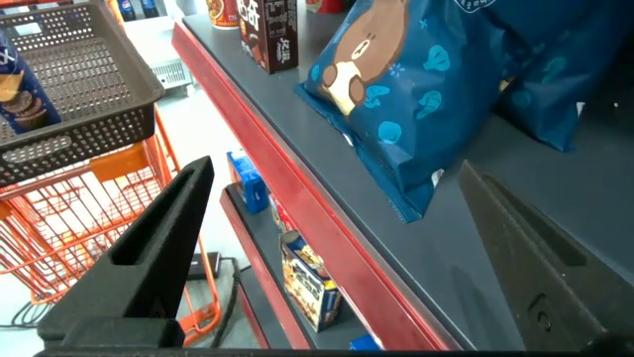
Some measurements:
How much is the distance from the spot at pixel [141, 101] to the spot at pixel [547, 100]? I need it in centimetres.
49.0
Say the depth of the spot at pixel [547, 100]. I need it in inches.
11.5
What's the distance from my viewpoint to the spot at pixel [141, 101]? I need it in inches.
18.1
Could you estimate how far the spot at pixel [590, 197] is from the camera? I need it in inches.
10.5
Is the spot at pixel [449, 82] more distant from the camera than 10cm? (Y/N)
Y.
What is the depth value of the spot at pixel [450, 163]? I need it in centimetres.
27.8
